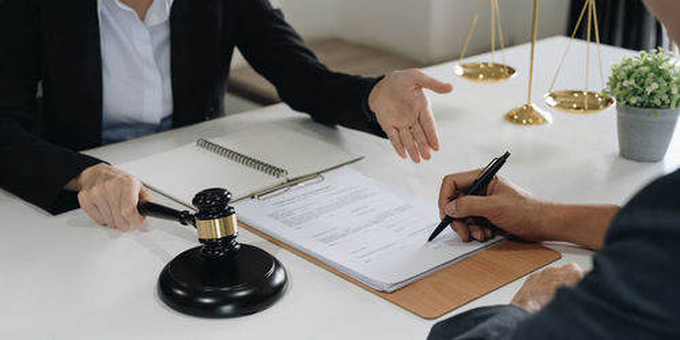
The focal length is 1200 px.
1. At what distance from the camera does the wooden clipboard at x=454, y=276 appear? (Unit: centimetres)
124.7
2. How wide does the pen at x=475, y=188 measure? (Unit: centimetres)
1.1
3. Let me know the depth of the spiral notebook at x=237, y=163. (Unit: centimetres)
152.7
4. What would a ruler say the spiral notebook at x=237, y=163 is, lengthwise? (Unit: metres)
0.305
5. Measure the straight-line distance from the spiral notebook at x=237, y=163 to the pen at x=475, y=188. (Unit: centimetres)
34.5
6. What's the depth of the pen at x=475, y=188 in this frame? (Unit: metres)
1.329
